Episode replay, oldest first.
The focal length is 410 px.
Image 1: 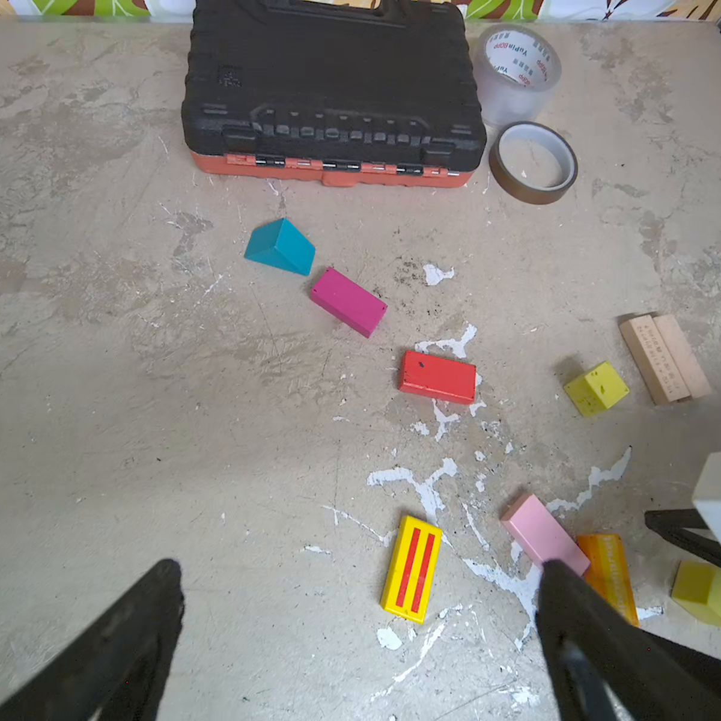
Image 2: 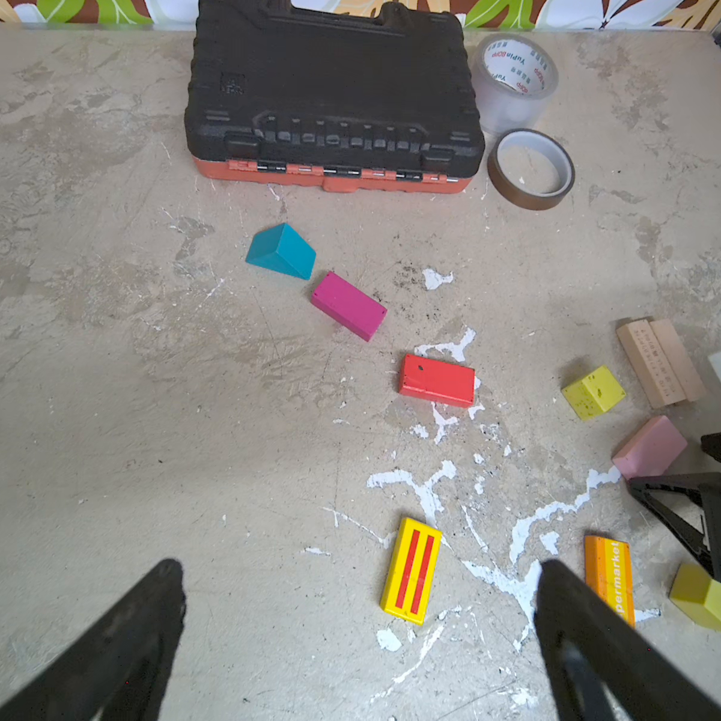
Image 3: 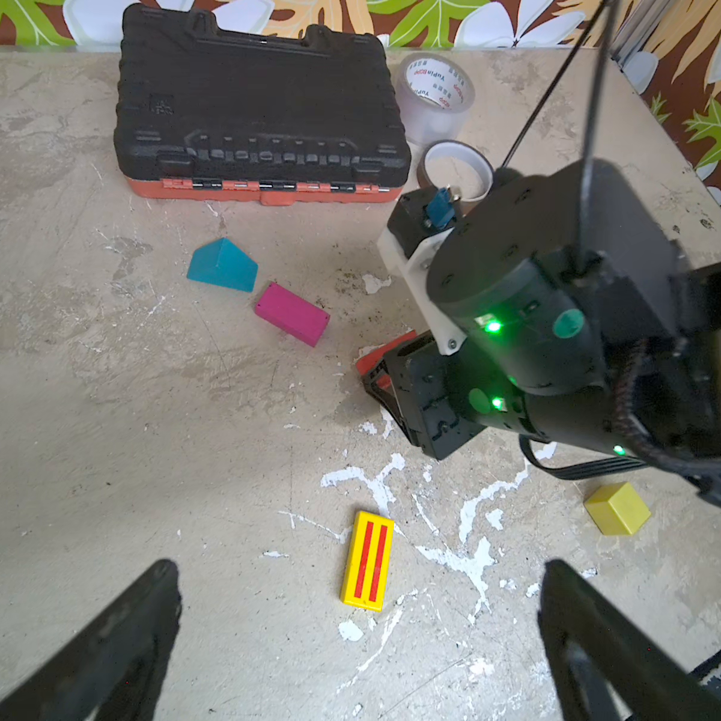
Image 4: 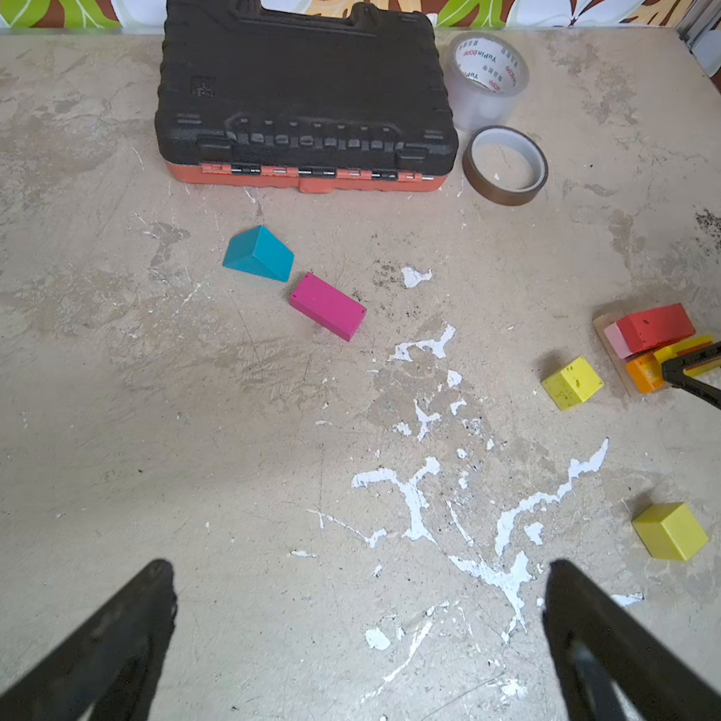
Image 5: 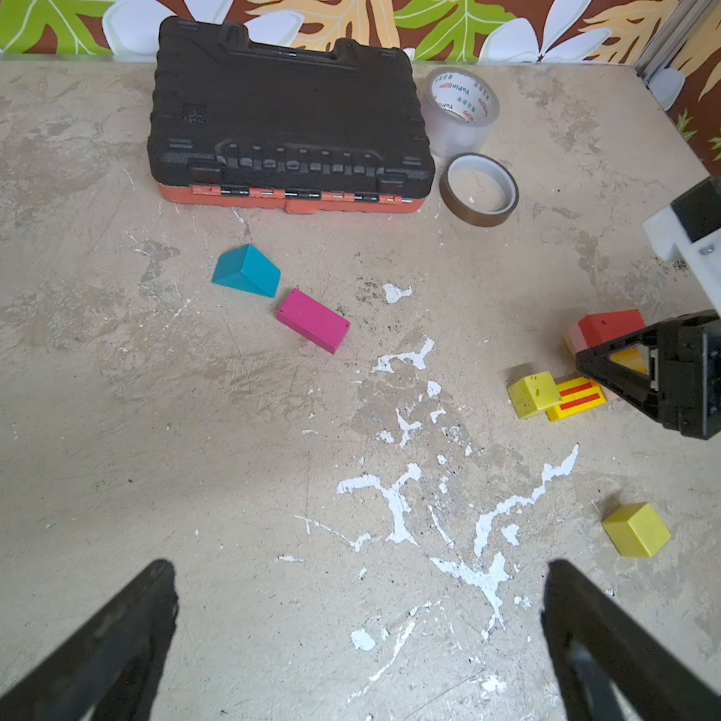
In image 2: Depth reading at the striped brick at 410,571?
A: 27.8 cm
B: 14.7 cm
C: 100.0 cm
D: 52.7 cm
A

